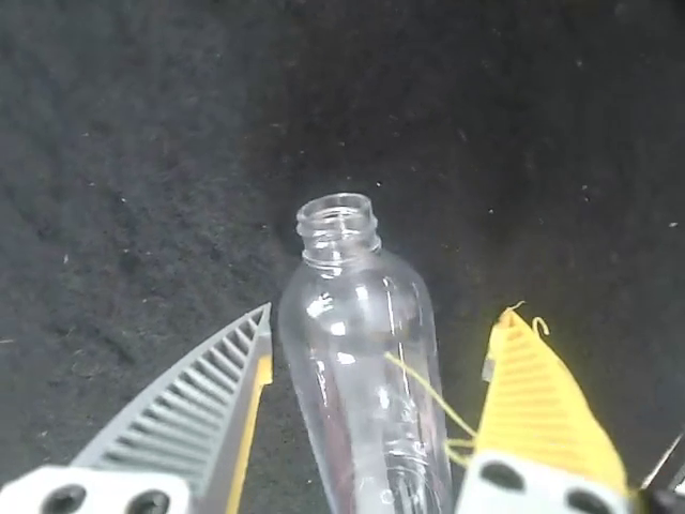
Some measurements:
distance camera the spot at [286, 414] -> roughly 17.5 cm
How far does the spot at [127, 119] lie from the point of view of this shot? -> roughly 13.2 cm
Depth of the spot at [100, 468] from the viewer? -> roughly 7.7 cm
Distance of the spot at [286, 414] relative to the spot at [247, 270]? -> roughly 5.9 cm
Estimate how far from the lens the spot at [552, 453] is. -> roughly 8.3 cm
